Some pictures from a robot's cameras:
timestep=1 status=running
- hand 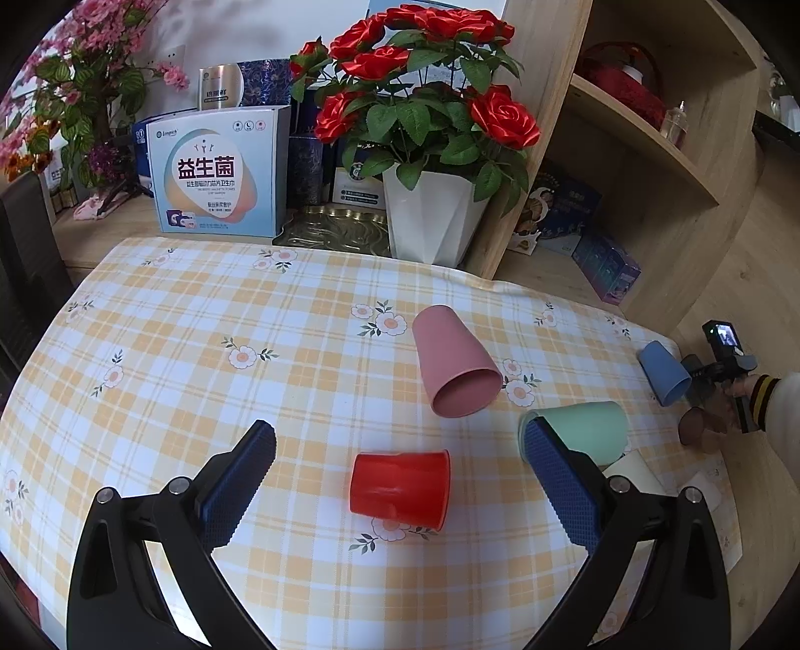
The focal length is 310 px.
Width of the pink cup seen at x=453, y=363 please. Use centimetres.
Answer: Around 6.5 centimeters across.
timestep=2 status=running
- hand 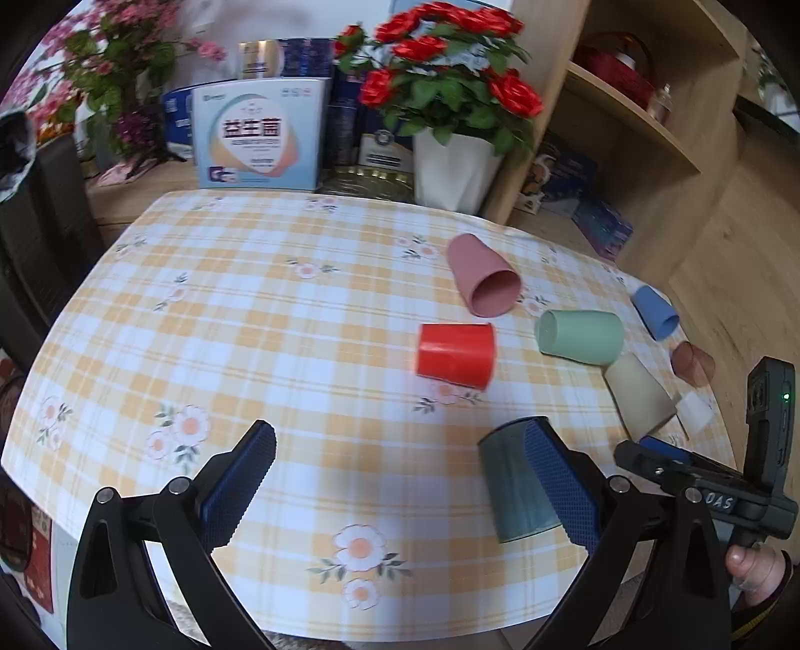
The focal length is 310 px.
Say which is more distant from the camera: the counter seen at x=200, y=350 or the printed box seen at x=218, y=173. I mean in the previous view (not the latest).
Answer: The printed box.
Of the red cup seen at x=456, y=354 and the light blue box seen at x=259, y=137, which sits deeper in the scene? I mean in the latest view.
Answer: The light blue box is further away.
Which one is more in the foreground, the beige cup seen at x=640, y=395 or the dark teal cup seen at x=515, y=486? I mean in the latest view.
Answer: The dark teal cup is nearer the lens.
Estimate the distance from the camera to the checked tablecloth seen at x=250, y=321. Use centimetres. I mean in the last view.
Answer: Estimated at 30.0 centimeters.
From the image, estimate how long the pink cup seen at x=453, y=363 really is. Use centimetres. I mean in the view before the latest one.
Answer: Around 12.1 centimeters, longest side.
